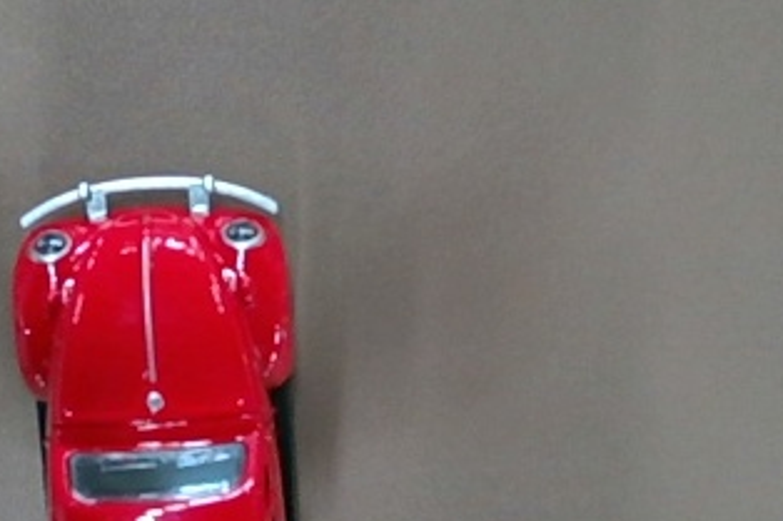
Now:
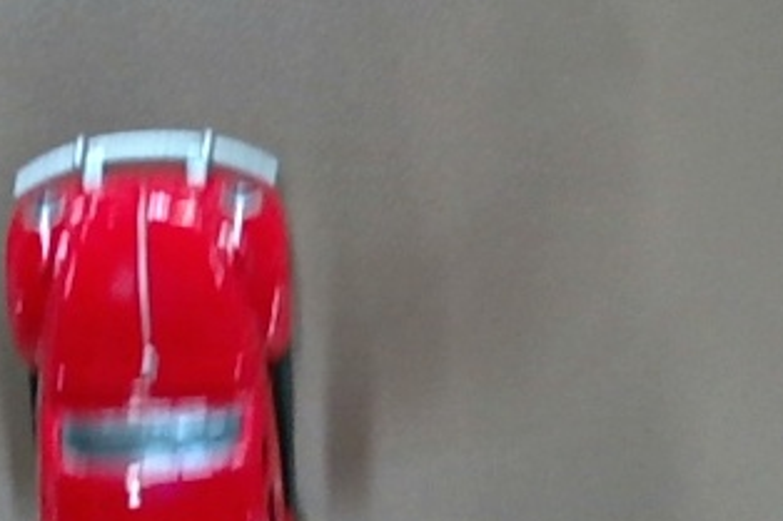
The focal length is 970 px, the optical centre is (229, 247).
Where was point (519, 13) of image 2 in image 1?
out of view
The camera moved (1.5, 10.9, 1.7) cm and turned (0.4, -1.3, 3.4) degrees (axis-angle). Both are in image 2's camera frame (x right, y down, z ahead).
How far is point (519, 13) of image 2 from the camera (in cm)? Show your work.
Same point in image 1: out of view, so can't triangulate
Depth ≈ 16.4 cm
